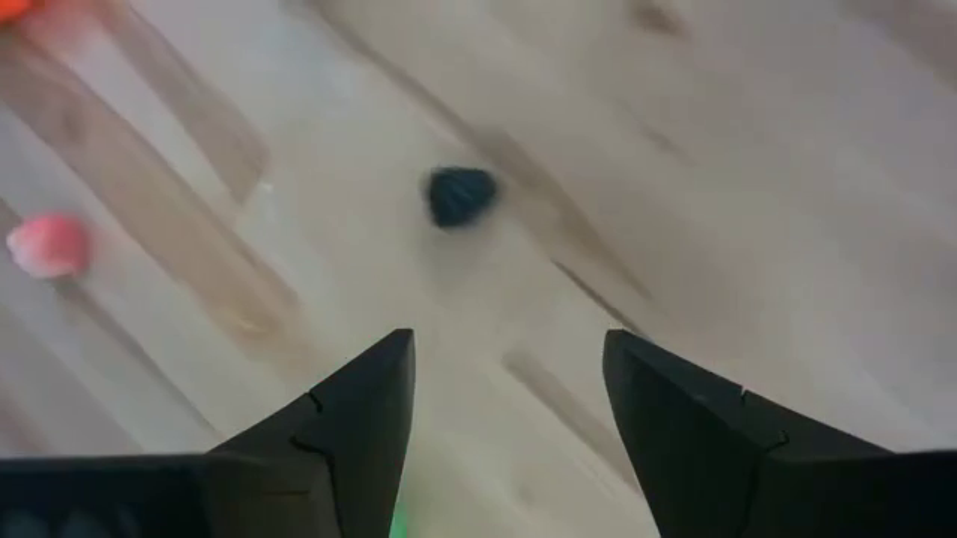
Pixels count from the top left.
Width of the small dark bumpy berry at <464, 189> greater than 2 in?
no
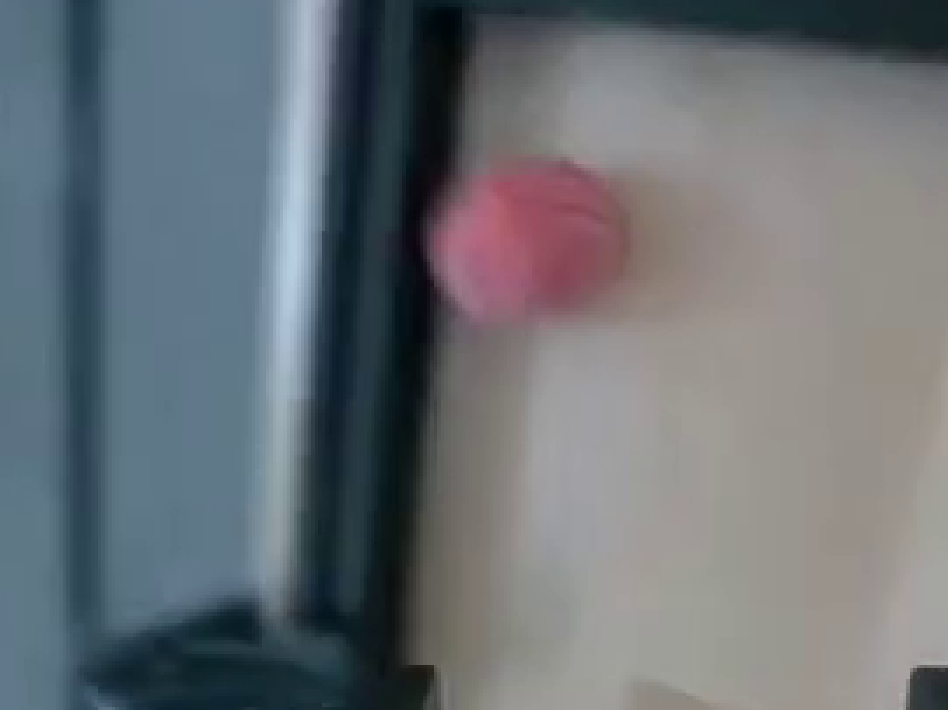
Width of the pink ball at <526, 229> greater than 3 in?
no
